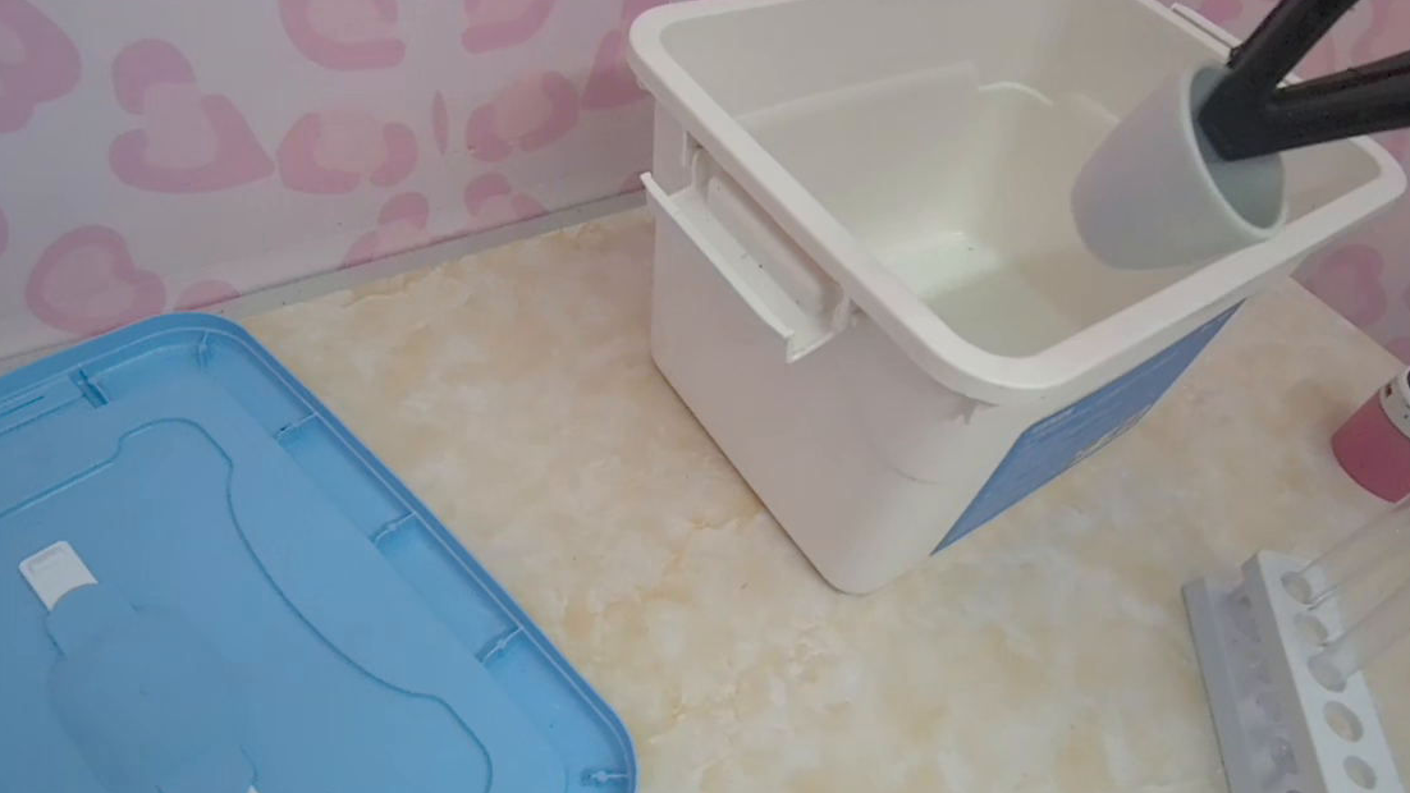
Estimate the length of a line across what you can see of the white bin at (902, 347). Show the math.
Actual size ~ 34.1 cm
Edge pixels: (674, 387), (1160, 4)
Size in the image = sqrt((1160 - 674)**2 + (387 - 4)**2) = 619 px
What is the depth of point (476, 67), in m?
0.487
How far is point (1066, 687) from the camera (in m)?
0.417
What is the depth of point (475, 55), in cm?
48.1
